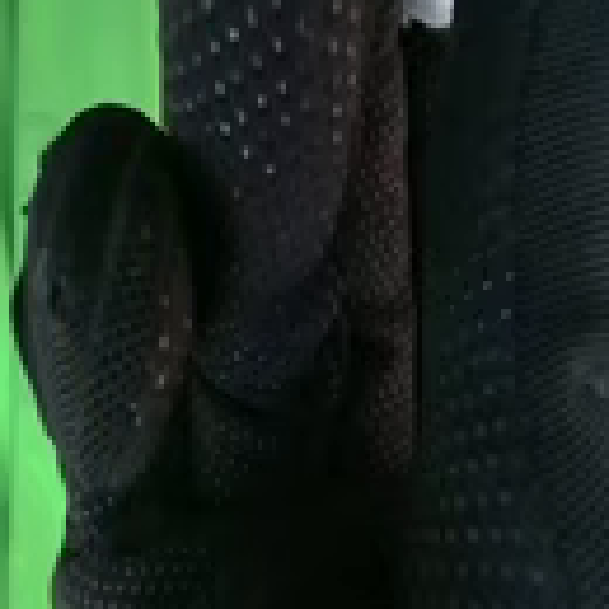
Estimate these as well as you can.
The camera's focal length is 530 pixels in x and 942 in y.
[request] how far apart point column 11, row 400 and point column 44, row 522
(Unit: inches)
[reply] About 5.9 in.
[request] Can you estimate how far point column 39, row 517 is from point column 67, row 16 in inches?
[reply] Around 22.6 in.
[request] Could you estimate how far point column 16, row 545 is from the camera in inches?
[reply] 39.6 in.
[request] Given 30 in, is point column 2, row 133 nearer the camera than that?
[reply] Nope
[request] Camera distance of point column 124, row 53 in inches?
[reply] Somewhere near 45.8 in.
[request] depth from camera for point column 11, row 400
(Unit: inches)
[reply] 41.0 in, roughly.
